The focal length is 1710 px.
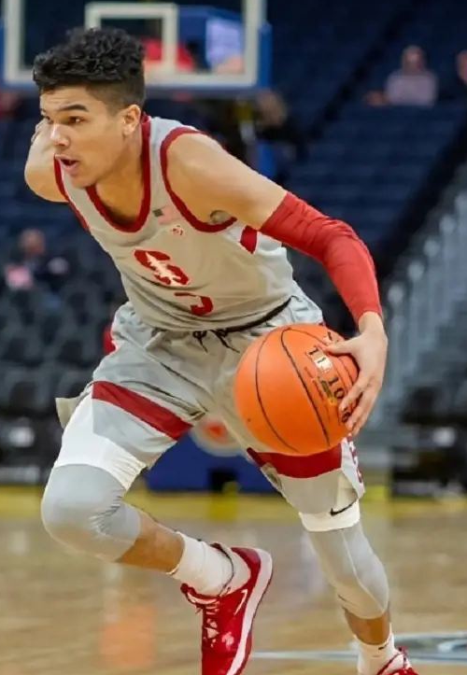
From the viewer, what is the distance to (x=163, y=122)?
4197mm

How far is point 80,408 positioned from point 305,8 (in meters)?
14.3

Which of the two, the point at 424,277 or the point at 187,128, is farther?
the point at 424,277

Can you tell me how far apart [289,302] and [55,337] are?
30.2 ft

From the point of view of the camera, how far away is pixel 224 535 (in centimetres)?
942

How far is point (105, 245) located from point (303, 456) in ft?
2.41

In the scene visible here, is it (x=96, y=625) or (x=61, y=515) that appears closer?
(x=61, y=515)

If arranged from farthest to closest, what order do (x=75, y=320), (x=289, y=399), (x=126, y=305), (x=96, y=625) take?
(x=75, y=320), (x=96, y=625), (x=126, y=305), (x=289, y=399)

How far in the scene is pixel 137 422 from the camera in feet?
13.9

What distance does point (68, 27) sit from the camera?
40.1 feet

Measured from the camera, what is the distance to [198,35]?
38.2ft

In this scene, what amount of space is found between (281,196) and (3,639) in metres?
2.39

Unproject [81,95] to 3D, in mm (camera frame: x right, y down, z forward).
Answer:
(-356, -567, 4030)

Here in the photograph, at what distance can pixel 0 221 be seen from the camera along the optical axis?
1541 cm

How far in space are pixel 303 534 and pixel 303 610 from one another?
3.15m

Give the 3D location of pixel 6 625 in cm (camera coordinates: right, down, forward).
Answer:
(-81, 102, 609)

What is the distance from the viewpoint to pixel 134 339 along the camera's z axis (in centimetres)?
445

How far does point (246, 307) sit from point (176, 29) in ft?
24.9

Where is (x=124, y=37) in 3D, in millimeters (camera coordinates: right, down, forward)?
(-258, -711, 4083)

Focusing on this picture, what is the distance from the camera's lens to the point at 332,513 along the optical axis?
13.8ft

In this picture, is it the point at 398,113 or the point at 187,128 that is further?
the point at 398,113

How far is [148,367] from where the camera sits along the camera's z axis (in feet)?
14.3

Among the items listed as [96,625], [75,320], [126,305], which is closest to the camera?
[126,305]
